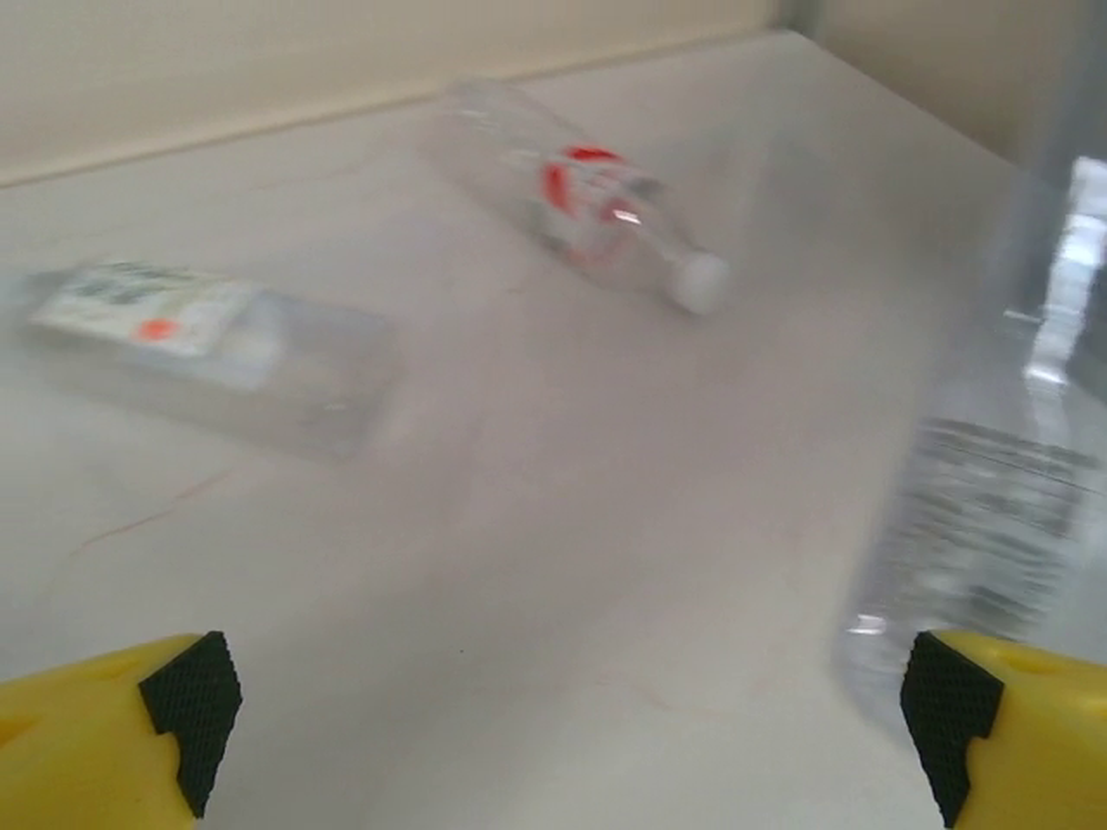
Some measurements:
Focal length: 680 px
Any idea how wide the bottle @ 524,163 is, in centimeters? 6.6 centimeters
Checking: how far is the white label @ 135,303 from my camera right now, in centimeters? 31.1 centimeters
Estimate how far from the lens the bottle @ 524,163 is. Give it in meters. 0.408 meters
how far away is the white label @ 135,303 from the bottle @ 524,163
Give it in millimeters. 224 millimeters
